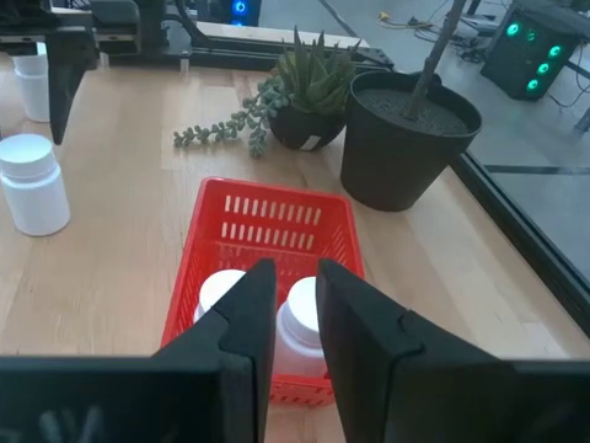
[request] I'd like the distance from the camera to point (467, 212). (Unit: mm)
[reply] About 432 millimeters.
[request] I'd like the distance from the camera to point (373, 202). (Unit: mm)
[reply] About 400 millimeters.
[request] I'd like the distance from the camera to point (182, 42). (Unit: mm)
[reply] About 560 millimeters.
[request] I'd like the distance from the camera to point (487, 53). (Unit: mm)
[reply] About 3421 millimeters.
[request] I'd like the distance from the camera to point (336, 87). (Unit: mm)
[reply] About 387 millimeters.
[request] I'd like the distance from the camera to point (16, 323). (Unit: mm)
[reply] About 239 millimeters.
